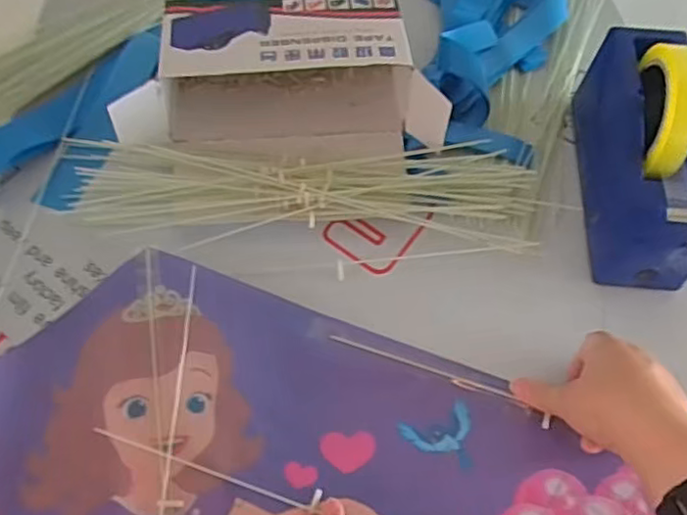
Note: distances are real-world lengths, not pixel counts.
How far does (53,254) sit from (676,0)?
2.827 feet

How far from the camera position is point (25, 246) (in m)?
0.529

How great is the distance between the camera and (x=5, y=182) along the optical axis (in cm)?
55.5

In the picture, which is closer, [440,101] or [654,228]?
[654,228]

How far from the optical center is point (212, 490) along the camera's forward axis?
442 mm

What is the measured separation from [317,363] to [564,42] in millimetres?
430

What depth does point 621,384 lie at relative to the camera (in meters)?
0.399

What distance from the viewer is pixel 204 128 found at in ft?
1.937

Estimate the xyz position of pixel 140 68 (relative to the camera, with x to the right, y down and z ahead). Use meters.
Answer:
(-0.194, -0.181, 0.615)

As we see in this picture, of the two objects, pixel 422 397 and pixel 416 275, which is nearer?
pixel 422 397

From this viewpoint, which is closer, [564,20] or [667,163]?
[667,163]

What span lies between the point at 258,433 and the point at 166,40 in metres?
0.332

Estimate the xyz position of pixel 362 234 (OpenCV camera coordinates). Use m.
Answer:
(0.016, -0.020, 0.553)

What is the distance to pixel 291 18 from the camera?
56.3cm

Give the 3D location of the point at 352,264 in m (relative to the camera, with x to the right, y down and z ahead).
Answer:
(0.007, 0.006, 0.534)

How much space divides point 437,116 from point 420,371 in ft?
0.698

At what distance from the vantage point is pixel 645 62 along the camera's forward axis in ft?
1.702

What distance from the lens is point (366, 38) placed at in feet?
1.797

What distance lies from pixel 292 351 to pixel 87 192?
230mm

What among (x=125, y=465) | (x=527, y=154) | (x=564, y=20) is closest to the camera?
(x=125, y=465)

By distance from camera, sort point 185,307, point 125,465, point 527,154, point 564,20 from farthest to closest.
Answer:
point 564,20
point 527,154
point 185,307
point 125,465

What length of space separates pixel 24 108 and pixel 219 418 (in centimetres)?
34.5

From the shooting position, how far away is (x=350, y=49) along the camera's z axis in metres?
0.539
